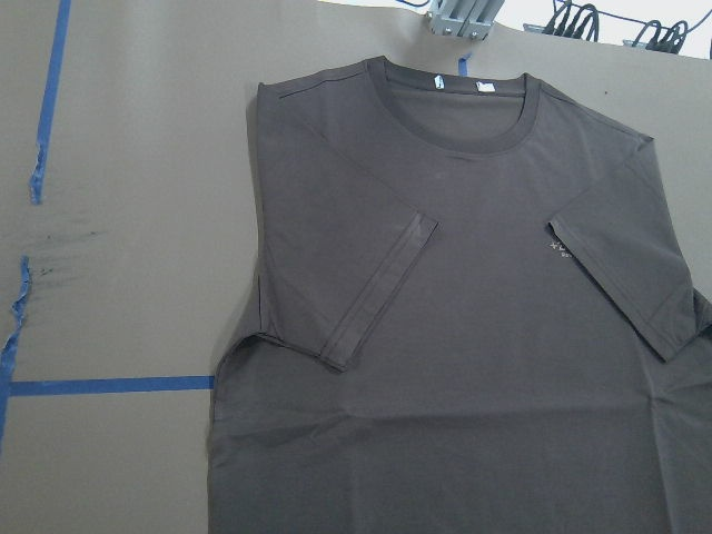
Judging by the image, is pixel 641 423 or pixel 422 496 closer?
pixel 422 496

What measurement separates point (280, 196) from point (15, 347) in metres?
0.23

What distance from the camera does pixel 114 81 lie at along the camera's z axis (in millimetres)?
464

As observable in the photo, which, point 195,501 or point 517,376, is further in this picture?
point 517,376

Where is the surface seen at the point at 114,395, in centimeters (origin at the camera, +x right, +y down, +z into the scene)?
(-17.5, 9.1, 37.4)

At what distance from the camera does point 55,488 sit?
13.60 inches

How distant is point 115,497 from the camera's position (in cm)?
35.2

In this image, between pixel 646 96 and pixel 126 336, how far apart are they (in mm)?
633

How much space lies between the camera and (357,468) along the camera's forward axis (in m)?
0.40

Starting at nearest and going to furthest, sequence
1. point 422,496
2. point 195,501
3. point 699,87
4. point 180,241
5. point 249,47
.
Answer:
point 195,501 → point 422,496 → point 180,241 → point 249,47 → point 699,87

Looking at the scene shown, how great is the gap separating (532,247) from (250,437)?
12.40 inches

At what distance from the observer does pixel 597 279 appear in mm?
509

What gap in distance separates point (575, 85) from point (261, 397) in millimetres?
499

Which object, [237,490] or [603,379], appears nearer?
[237,490]

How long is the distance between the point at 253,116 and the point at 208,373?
0.794 feet

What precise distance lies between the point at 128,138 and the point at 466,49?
1.221ft

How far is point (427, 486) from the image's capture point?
402mm

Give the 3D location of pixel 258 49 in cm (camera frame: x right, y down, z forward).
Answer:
(-9.7, -22.0, 51.5)

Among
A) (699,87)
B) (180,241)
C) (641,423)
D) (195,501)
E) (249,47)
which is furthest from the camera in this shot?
(699,87)

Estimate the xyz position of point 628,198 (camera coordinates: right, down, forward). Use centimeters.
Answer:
(29.2, -7.7, 55.6)

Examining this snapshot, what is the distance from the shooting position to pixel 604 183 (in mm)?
557

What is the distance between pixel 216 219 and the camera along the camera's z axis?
44.2 centimetres

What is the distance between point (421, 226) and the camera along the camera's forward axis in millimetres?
485
